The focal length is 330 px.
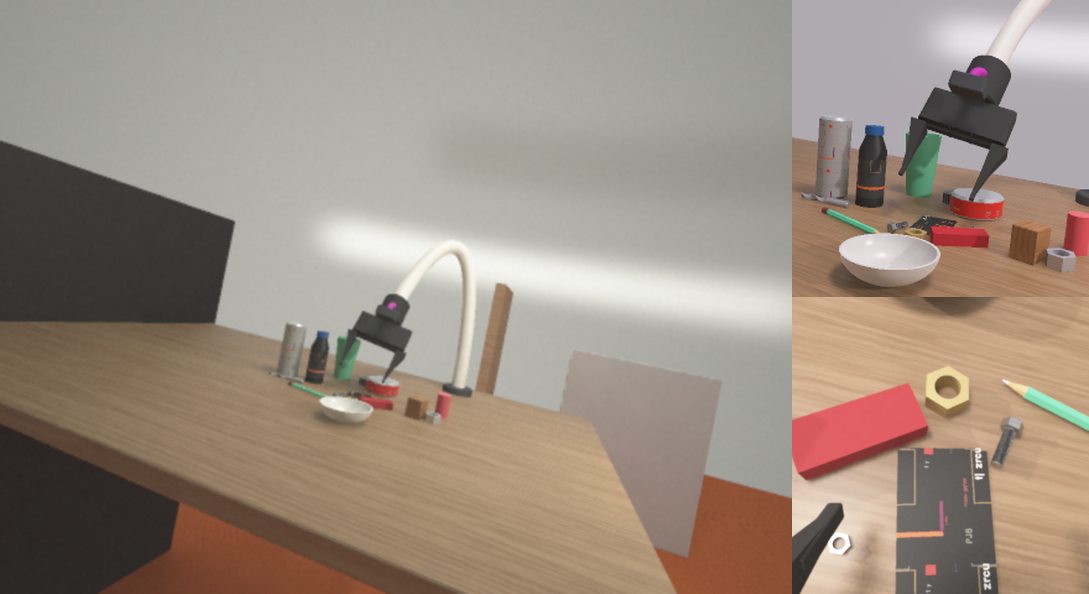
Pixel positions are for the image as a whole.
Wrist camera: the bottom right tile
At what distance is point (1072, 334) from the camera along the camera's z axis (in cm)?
24.4

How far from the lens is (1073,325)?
0.810 ft

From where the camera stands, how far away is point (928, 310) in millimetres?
237

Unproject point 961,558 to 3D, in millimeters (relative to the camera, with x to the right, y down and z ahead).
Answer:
(12, 61, 181)

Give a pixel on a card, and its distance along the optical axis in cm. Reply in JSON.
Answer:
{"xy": [944, 529], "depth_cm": 18.6}

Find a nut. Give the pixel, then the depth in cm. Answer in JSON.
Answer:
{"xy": [834, 538], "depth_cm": 17.5}

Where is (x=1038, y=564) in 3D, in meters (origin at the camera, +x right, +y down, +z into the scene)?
(0.055, 0.066, 0.185)

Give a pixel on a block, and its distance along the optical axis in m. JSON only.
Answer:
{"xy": [854, 430], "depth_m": 0.184}

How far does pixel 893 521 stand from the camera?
0.608 ft

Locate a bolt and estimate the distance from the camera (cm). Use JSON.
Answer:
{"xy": [1004, 444], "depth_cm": 19.7}

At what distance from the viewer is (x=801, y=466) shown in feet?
0.57

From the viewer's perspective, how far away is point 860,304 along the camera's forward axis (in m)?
0.23

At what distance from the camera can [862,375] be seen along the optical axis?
0.700 ft

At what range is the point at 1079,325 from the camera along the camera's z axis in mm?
247
